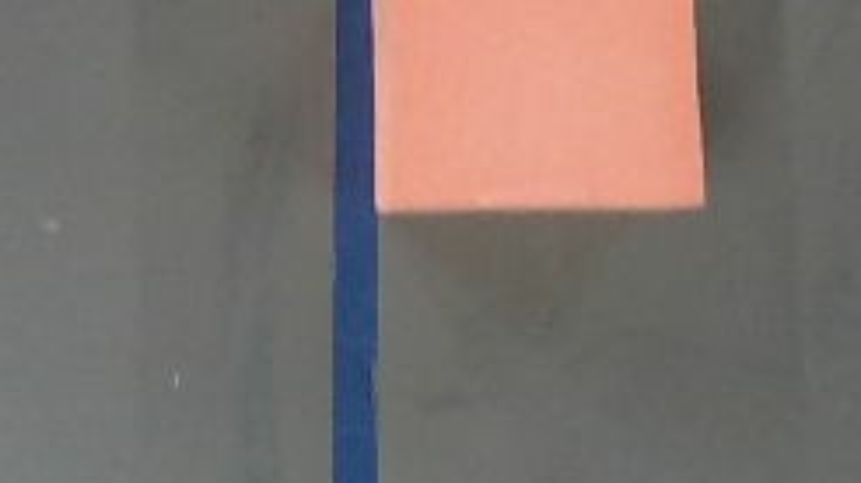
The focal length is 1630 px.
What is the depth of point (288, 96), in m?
0.372
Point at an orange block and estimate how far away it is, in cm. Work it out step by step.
Location: (533, 26)
Edge pixels: (376, 59), (694, 59)
Size in the image = 694 - 376 = 318 px
Physical size ≈ 6.4 cm
Distance = focal length × physical size / size in the image = 1630 × 6.4 / 318 = 32.8 cm
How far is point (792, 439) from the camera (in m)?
0.378
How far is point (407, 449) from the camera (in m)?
0.369
